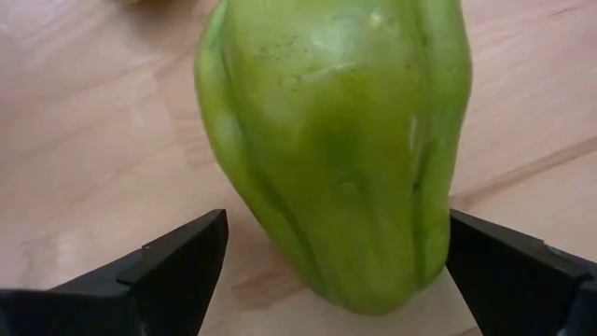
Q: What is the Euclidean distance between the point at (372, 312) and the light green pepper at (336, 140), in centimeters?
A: roughly 5.1 cm
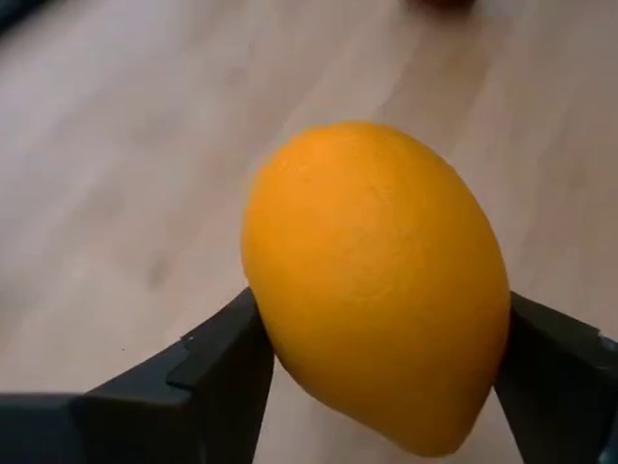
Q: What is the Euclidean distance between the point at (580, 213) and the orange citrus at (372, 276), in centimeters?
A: roughly 16.4 cm
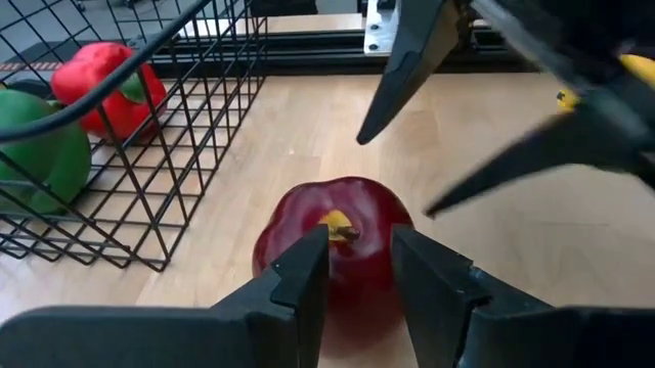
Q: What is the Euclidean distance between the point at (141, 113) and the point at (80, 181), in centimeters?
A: roughly 7.5 cm
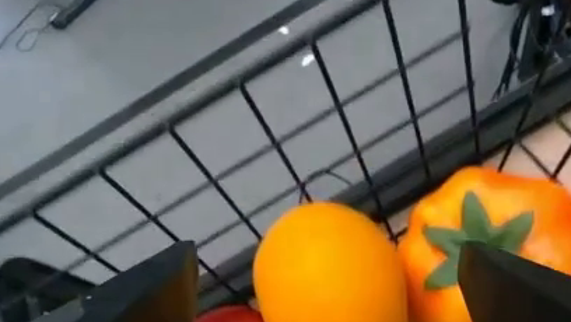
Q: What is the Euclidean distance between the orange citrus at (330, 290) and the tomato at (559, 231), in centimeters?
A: roughly 8.4 cm
